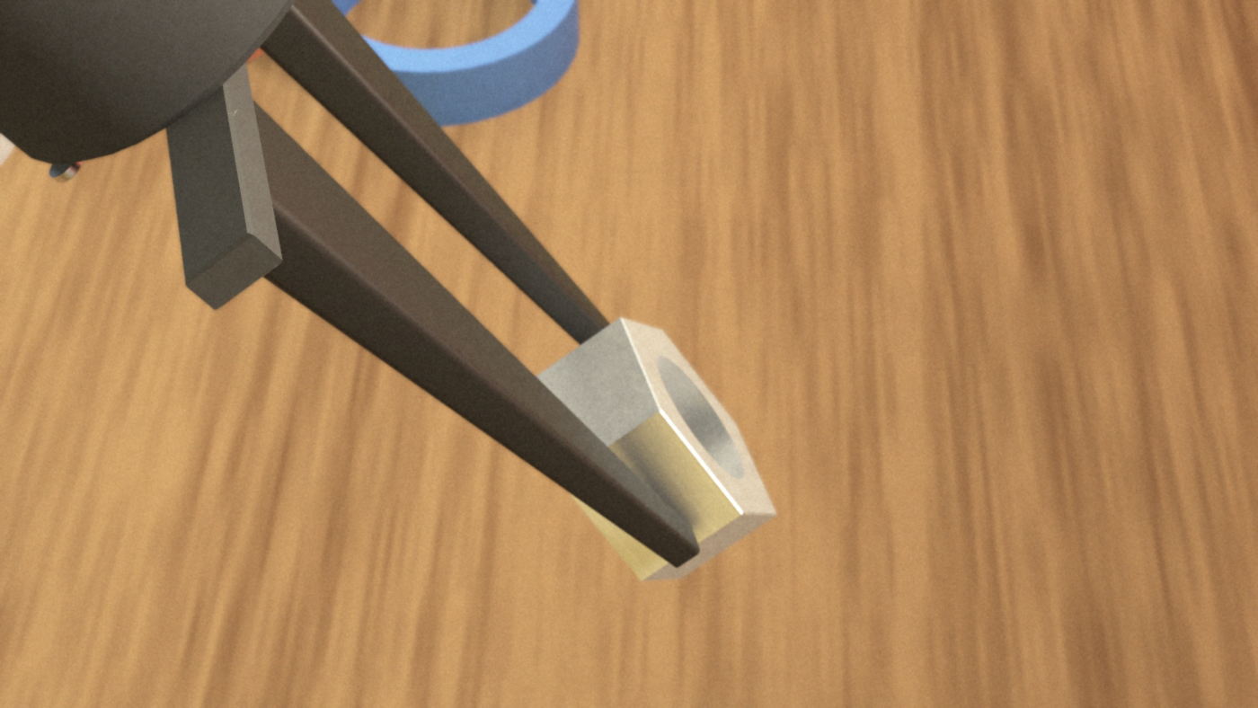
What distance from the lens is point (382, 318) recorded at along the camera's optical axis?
28.2 cm

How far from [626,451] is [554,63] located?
1.399 feet

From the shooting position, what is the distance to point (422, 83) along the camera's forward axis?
73.2 centimetres

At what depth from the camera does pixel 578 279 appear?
0.693 m

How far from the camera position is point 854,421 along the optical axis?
649 mm

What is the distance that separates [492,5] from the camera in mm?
794

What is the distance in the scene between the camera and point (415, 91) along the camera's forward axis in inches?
28.95

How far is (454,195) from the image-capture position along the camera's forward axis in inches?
13.82

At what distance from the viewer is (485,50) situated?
0.737 m

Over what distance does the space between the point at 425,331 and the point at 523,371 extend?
0.101 feet

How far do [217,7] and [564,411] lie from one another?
0.086 metres

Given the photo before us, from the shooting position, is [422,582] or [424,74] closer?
[422,582]

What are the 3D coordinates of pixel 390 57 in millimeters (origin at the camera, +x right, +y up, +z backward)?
(-81, 100, -734)

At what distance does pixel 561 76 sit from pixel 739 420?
0.568ft

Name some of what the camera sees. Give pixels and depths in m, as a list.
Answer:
- nut (661, 440): 0.345 m

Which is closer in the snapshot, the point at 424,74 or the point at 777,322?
the point at 777,322

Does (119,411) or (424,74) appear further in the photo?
(424,74)

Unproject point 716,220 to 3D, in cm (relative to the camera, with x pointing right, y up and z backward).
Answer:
(2.9, 4.4, -71.2)
